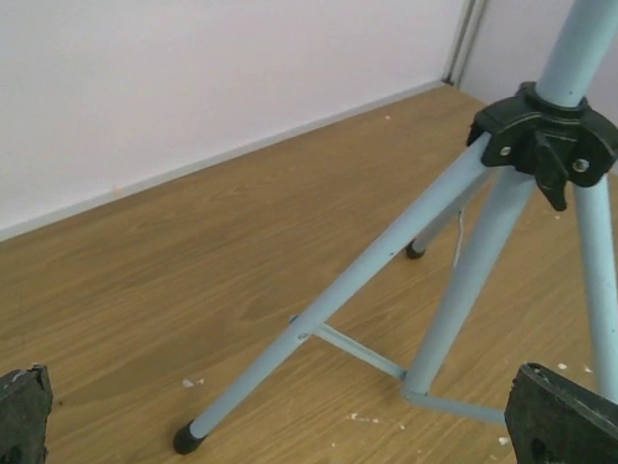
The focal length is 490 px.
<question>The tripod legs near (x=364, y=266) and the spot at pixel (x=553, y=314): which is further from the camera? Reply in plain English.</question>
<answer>Of the tripod legs near (x=364, y=266) and the spot at pixel (x=553, y=314), the camera is farther from the spot at pixel (x=553, y=314).</answer>
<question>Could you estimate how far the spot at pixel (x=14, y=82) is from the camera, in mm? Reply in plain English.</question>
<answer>The distance between the lens and the spot at pixel (x=14, y=82) is 442 mm.</answer>
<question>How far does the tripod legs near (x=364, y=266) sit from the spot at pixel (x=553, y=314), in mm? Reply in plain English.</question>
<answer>Measured point to point, the spot at pixel (x=553, y=314) and the tripod legs near (x=364, y=266) are 333 mm apart.</answer>
